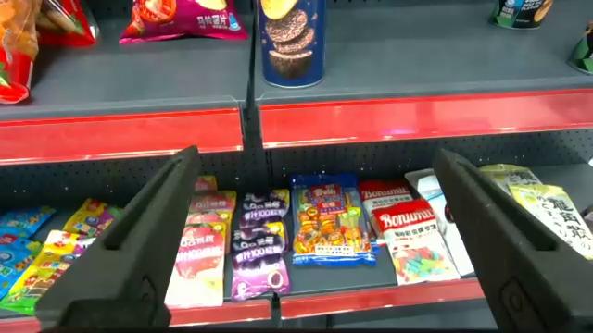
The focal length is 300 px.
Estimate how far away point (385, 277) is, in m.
0.586
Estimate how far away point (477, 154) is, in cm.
79.7
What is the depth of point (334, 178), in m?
0.736
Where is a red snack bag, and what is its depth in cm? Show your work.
Location: (165, 18)
Edge pixels: (132, 21), (238, 17)
Apparent span = √((238 − 132)² + (21 − 17)²) = 106 px
Actual span ≈ 13.9 cm
Depth = focal length × actual span ÷ apparent span = 300 × 13.9 ÷ 106 = 39.3 cm
